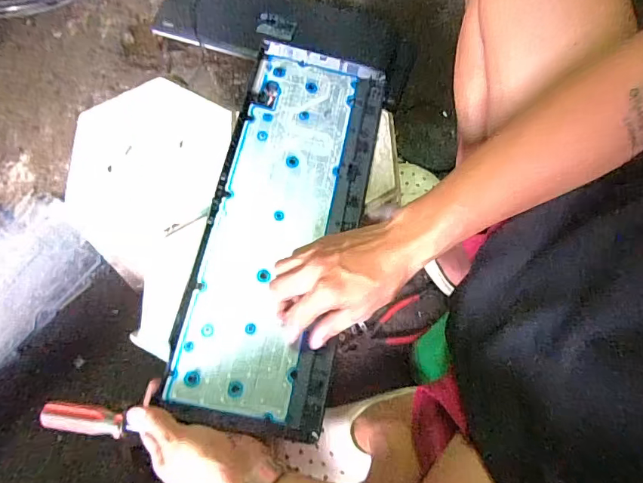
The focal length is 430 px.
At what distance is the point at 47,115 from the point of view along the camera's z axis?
2.608ft

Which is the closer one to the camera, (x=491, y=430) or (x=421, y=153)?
(x=491, y=430)

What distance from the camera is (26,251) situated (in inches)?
27.80

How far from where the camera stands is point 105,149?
51.8cm

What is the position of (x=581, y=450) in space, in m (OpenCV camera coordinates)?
(0.176, 0.142, 0.292)

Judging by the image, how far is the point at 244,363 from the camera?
0.441 metres

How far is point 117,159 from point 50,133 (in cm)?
38.0

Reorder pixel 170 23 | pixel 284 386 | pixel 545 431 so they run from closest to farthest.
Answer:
pixel 545 431, pixel 284 386, pixel 170 23

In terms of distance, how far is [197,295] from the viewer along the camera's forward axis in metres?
0.454

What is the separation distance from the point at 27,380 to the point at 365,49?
0.826 metres

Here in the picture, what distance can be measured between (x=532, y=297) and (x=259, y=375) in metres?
0.276

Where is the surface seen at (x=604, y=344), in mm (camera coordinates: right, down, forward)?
(206, 75, 313)

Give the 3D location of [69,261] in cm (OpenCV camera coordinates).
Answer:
(-41.2, 3.3, 70.4)

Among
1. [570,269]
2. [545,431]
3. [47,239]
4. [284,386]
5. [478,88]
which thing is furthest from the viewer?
[47,239]

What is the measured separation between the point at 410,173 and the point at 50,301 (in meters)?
0.630

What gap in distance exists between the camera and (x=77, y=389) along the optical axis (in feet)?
2.213

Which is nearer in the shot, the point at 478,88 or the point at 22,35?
the point at 478,88

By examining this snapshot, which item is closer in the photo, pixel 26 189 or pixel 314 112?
pixel 314 112

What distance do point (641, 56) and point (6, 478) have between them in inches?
35.02

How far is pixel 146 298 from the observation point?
1.568ft

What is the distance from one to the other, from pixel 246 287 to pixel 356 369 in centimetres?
29.5

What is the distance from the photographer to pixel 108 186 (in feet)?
1.661

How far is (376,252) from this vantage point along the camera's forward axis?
0.390 m
